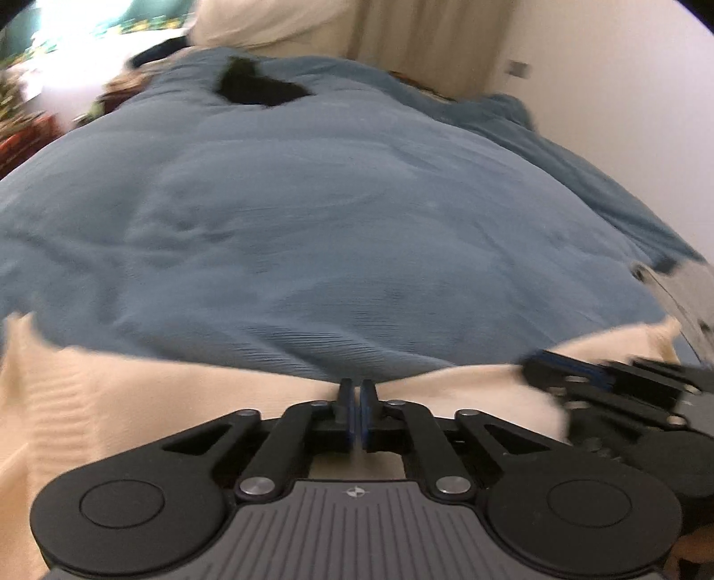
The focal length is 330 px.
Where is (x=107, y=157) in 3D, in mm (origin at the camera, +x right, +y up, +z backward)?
(-298, 184, -277)

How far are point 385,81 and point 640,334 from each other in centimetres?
138.3

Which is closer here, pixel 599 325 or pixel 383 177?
pixel 599 325

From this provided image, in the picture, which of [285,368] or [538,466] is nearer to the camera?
[538,466]

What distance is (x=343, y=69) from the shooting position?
42.30 inches

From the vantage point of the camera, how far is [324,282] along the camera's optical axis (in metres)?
0.208

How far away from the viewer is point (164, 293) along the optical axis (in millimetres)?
174

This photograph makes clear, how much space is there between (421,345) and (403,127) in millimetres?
468

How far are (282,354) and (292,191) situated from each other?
19.0 centimetres

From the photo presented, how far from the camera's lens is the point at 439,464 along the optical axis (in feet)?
0.219

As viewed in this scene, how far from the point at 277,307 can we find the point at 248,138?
1.156 ft

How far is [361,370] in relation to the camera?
0.493ft

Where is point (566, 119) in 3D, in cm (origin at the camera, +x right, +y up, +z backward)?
(86.2, 79.6, -99.7)

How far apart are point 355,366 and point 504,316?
0.112 metres

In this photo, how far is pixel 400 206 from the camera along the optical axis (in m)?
0.293

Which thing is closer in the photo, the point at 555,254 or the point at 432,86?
the point at 555,254

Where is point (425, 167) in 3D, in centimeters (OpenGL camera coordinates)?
(8.3, 18.0, -38.1)

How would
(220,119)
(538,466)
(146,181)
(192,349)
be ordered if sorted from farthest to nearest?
(220,119) > (146,181) > (192,349) > (538,466)

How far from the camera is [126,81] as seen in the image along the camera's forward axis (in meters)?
1.023

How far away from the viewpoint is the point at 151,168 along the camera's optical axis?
291 millimetres

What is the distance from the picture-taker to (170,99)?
1.876ft

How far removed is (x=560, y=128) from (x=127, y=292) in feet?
4.979

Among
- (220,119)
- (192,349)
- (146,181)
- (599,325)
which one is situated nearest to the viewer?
(192,349)
